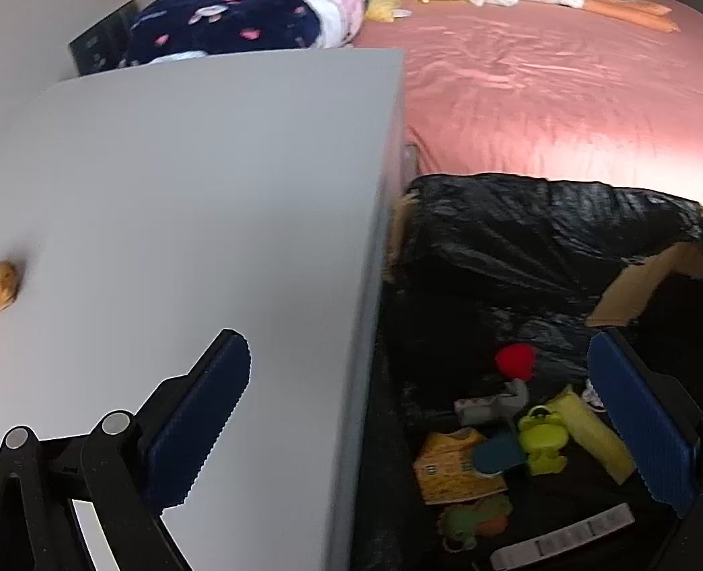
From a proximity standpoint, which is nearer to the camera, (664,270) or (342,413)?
(342,413)

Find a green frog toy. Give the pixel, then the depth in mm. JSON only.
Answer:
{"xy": [544, 438], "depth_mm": 382}

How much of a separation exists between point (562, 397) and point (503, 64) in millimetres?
797

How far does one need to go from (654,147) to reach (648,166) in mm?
45

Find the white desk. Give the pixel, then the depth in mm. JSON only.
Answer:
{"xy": [164, 203], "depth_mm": 247}

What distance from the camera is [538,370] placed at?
443mm

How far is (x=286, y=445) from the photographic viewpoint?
16.0cm

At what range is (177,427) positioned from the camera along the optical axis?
0.080 m

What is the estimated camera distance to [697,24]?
103.0cm

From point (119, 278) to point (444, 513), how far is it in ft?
1.141

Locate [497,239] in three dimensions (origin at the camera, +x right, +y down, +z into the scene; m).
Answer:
(0.142, -0.044, 0.386)

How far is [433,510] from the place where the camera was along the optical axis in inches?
14.38

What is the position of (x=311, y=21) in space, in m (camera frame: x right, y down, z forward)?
(-0.072, -0.370, 0.505)

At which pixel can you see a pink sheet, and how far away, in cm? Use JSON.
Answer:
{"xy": [588, 95], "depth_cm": 75.5}

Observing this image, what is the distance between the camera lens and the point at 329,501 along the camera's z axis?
146 mm

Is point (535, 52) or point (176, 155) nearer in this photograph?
point (176, 155)

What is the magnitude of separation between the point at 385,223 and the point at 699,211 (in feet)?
1.019

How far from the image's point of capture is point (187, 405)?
8.5cm

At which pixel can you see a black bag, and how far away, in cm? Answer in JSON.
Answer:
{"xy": [554, 230], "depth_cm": 35.8}

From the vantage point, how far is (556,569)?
11.67 inches

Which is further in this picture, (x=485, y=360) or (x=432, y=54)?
(x=432, y=54)
